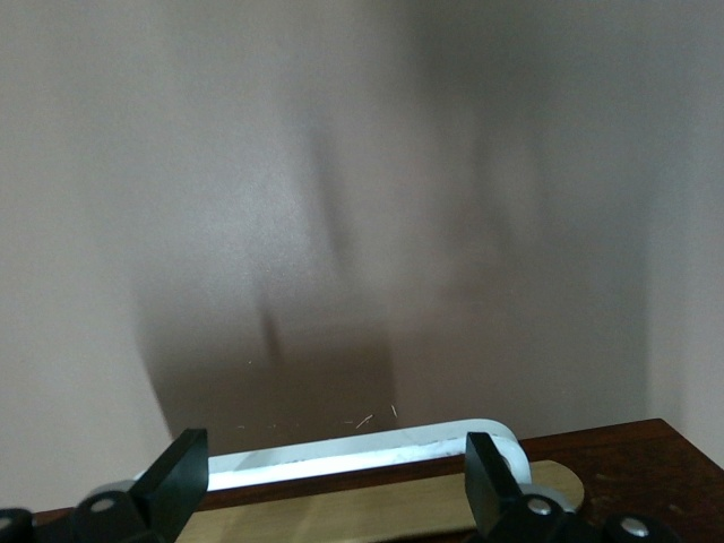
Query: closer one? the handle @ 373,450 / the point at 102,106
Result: The handle @ 373,450 is in front.
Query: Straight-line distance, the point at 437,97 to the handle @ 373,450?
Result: ~20.5 centimetres
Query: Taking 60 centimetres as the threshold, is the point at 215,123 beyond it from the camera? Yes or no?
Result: no
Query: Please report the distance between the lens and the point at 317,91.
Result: 26.5 centimetres or so.
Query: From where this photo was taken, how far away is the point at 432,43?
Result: 25.8 centimetres from the camera.
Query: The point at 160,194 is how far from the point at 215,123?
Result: roughly 5.8 centimetres
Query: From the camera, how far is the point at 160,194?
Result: Maybe 28.2 centimetres.
